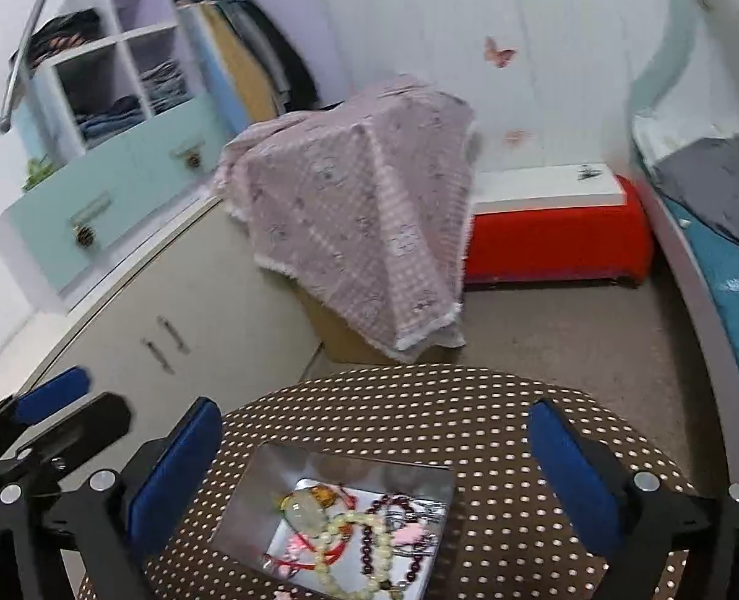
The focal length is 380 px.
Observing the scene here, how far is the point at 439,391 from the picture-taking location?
0.331 metres

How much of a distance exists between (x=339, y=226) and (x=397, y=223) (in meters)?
0.186

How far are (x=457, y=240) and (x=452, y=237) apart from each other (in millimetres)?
38

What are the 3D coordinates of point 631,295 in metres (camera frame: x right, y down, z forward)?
(0.992, -0.015, 1.205)

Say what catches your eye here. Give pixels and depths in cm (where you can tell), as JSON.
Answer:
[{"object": "dotted round table", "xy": [499, 424], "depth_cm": 28.3}, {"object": "dark red bead bracelet", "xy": [375, 542]}, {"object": "pale pendant", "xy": [307, 505], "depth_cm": 26.7}, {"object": "tin", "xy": [251, 511], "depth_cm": 23.6}]

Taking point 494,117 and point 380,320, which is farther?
point 494,117

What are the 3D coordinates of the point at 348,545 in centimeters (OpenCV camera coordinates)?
(-1.6, 18.0, 23.9)

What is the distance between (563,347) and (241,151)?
1.192 meters

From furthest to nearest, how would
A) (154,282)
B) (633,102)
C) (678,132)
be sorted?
(633,102) > (678,132) > (154,282)

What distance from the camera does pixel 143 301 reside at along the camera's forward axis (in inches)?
30.58

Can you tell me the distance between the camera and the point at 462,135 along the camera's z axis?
3.997 ft

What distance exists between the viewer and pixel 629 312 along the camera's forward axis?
1150 mm

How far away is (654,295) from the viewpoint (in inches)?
45.64

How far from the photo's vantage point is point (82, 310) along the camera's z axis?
661 millimetres

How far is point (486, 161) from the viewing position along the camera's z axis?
1.464m

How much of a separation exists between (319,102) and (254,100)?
0.366 metres

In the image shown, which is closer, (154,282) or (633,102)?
(154,282)

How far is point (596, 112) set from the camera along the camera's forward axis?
115.1cm
